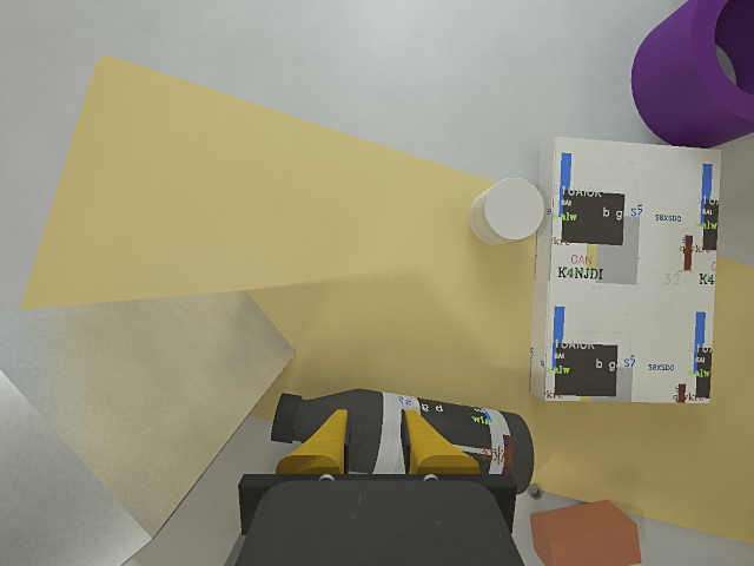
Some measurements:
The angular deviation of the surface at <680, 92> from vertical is 0 degrees.
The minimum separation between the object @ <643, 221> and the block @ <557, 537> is 85 millimeters.
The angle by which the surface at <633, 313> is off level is 0 degrees.
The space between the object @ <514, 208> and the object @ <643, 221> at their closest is 12 millimeters.
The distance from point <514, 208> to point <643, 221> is 106 millimeters.
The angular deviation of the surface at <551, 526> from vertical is 0 degrees.
